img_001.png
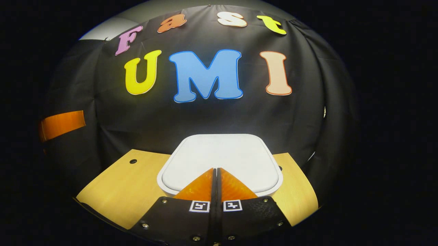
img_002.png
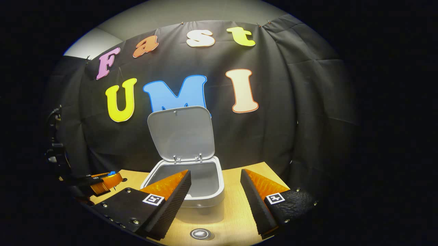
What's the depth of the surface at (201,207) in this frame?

17.7 cm

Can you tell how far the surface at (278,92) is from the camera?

62.1 cm

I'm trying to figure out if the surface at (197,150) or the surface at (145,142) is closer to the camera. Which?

the surface at (197,150)

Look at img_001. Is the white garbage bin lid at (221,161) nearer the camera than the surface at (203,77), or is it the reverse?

the white garbage bin lid at (221,161)

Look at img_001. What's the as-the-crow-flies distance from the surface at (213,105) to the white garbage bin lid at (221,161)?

37.5 cm

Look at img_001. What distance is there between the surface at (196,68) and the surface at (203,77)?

5.9 cm

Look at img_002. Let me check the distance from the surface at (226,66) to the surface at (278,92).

39.2 cm

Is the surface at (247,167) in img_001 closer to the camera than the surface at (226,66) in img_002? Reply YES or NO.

YES

